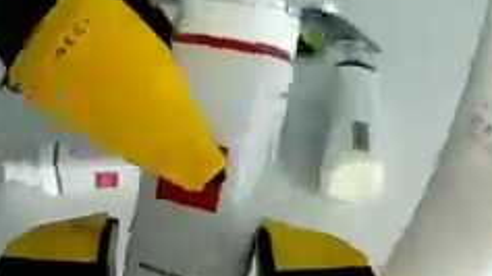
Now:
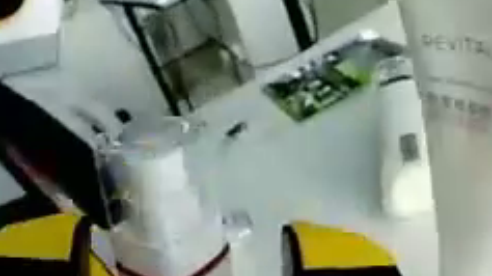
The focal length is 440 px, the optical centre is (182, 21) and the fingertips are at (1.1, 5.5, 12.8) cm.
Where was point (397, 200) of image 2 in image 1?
[337, 182]
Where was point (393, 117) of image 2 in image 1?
[346, 100]
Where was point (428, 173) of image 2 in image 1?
[388, 172]
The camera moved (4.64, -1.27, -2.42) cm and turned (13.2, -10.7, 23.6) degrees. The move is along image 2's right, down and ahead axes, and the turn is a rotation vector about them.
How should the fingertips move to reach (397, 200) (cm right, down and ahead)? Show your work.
In image 1: (337, 182)
Lens distortion: too large to triangulate
Depth by eye ≈ 22.5 cm
Right of the camera ≈ 12.9 cm
Down from the camera ≈ 10.8 cm
Offset = (right, down, depth) − fingertips = (12.9, 10.8, 22.5) − (1.1, 5.5, 12.8) = (11.8, 5.3, 9.7) cm
Between the fingers? no
